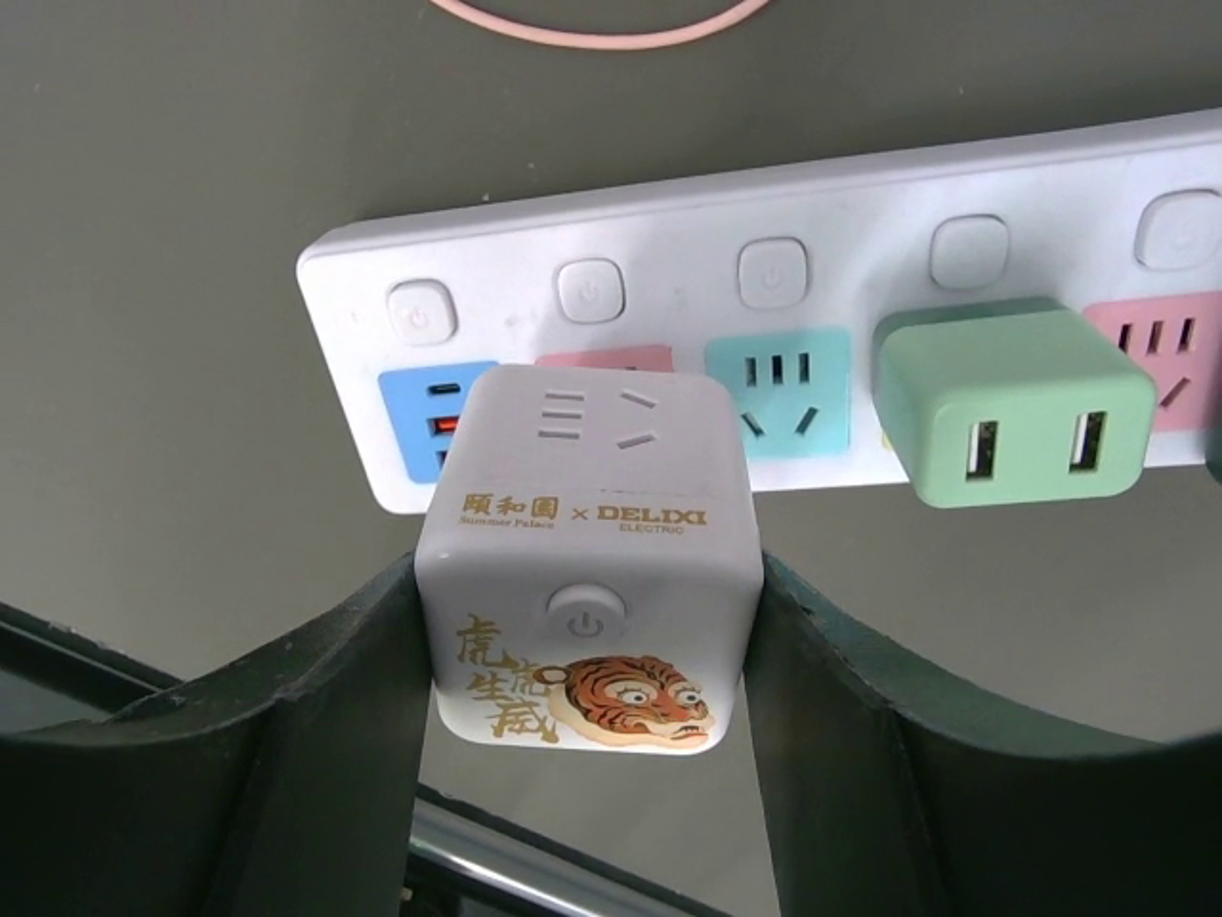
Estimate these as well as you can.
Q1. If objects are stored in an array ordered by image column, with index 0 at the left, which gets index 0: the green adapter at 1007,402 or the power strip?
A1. the power strip

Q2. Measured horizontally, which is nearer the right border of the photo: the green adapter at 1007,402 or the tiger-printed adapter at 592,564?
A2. the green adapter

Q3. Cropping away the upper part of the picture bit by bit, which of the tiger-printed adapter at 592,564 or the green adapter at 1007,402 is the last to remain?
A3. the tiger-printed adapter

